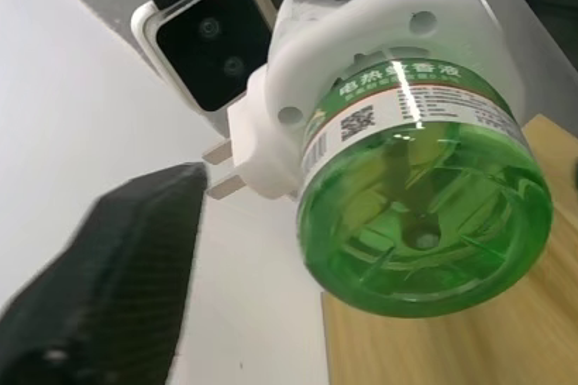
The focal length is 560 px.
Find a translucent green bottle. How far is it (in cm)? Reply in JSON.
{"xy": [425, 205], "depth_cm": 10.2}
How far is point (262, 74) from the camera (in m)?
0.139
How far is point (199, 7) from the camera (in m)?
0.206
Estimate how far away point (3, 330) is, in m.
0.062
